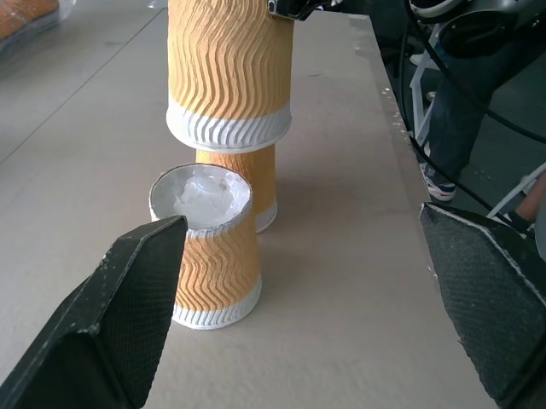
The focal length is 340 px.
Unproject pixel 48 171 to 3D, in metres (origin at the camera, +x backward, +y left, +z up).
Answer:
(-0.291, 0.198, 0.029)

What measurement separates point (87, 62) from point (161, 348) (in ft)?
1.565

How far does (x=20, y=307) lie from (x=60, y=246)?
0.047m

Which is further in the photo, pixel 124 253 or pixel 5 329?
pixel 5 329

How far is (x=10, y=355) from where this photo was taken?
0.185 metres

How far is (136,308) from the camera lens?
2.69 inches

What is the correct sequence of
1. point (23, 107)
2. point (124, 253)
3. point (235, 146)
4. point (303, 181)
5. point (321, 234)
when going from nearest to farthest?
point (124, 253) → point (235, 146) → point (321, 234) → point (303, 181) → point (23, 107)

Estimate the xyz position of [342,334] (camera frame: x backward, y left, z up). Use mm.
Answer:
(-210, -43, -82)

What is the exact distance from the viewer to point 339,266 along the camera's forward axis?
0.808 feet

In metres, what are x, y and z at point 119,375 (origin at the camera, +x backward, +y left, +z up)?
(-0.062, 0.029, -0.032)

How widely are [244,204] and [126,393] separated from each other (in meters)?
0.114

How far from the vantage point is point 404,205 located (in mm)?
295

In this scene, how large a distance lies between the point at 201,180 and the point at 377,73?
1.267 feet

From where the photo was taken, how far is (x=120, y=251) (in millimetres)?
70

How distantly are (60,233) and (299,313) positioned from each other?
0.182 meters

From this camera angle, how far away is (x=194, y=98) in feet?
0.567

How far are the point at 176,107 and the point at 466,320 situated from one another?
0.533 feet

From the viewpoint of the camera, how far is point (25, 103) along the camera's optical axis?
0.364m

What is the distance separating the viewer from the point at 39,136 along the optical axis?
0.326 metres

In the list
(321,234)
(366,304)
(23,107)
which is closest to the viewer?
(366,304)

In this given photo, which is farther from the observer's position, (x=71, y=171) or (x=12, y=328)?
(x=71, y=171)

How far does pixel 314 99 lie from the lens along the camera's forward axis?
1.364 ft

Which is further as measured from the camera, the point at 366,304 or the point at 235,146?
the point at 366,304
